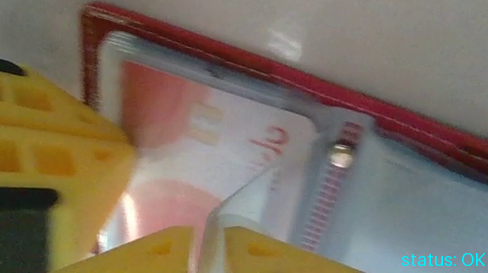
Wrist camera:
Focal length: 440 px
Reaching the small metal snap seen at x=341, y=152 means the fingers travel 1.2 inches right, 0.6 inches up and 0.6 inches forward.
